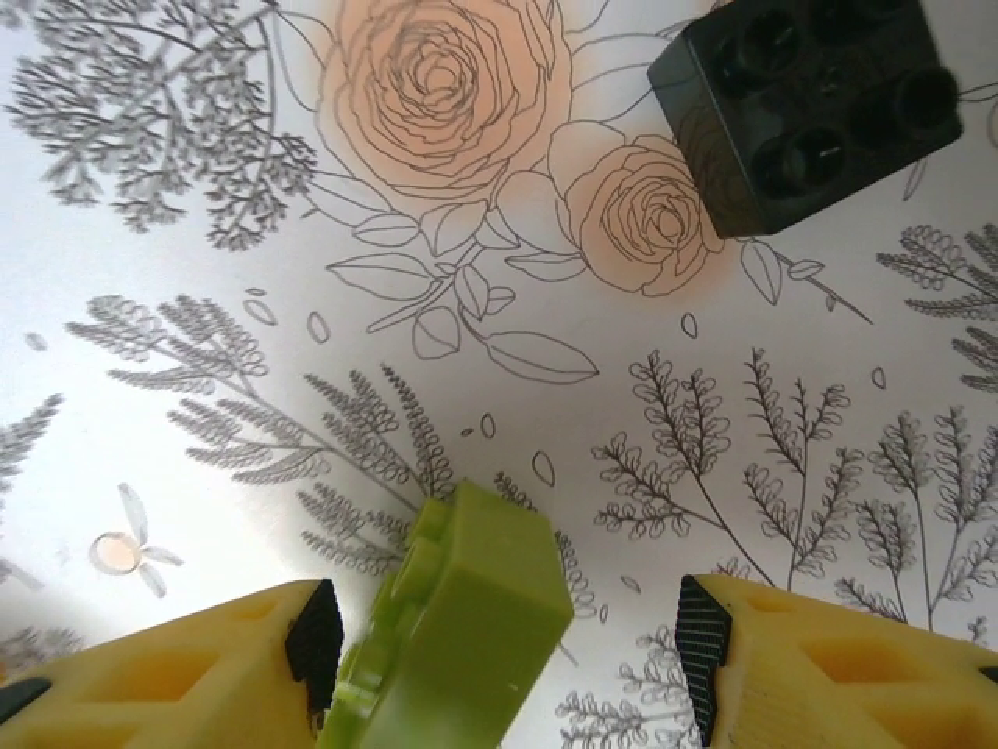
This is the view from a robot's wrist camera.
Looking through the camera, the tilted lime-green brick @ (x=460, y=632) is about 8.4 cm away.
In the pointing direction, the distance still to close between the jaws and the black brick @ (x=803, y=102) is 2.2 cm.
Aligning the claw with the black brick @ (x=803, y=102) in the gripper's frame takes 4.1 cm to the right and 7.0 cm up.
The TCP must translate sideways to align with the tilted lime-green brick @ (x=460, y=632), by 0.7 cm to the left.
